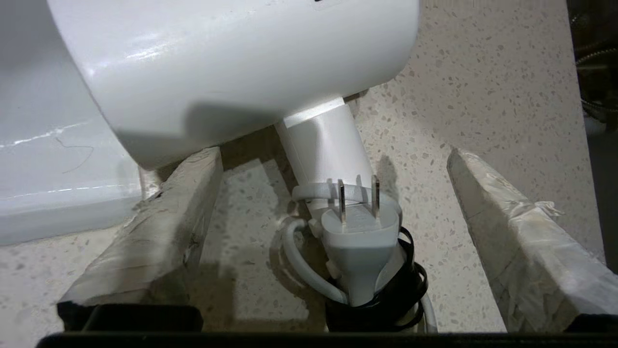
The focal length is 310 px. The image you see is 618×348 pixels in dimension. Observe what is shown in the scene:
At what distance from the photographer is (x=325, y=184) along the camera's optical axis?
0.12 metres

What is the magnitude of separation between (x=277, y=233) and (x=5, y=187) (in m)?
0.12

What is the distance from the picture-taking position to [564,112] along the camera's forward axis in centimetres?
24.1

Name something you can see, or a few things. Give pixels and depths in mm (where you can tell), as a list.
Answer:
- white plastic hair dryer (241,67)
- speckled stone counter (483,87): 216 mm

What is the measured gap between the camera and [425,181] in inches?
7.75

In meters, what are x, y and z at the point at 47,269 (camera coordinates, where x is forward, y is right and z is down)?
(0.133, -0.114, 0.041)

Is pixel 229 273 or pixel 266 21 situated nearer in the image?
pixel 266 21

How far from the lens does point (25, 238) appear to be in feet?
0.43

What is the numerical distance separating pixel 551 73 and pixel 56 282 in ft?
1.11

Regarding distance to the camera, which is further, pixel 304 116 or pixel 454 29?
pixel 454 29

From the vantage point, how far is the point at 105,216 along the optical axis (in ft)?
0.46

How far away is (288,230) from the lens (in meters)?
0.16

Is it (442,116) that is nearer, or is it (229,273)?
(229,273)

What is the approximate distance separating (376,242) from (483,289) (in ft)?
0.47

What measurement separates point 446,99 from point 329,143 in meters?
0.12

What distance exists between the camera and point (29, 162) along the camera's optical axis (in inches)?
5.18

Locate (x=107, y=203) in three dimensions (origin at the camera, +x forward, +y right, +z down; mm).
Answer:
(141, -93, 13)

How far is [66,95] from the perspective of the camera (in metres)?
0.14
